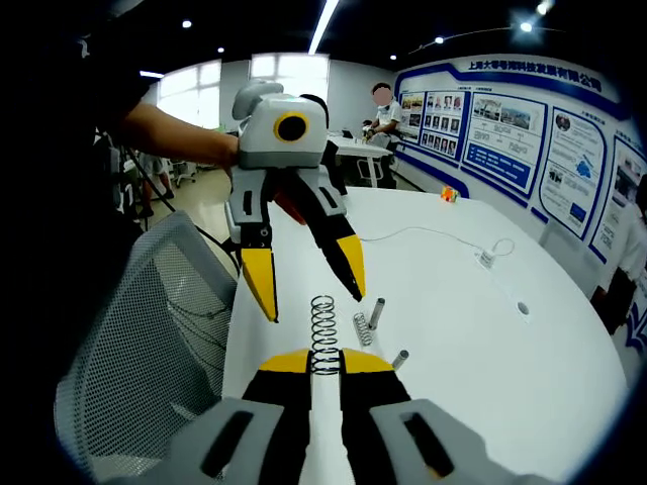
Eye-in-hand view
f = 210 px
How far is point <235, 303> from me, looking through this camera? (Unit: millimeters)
Roughly 314 millimeters from the viewpoint.
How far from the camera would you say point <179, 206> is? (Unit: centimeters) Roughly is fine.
Close to 247 centimeters.
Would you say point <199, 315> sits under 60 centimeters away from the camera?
yes
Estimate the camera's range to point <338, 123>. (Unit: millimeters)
About 4030 millimeters from the camera.
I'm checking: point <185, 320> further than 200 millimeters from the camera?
yes
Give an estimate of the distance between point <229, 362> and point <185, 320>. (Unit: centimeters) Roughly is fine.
9 centimeters or so.
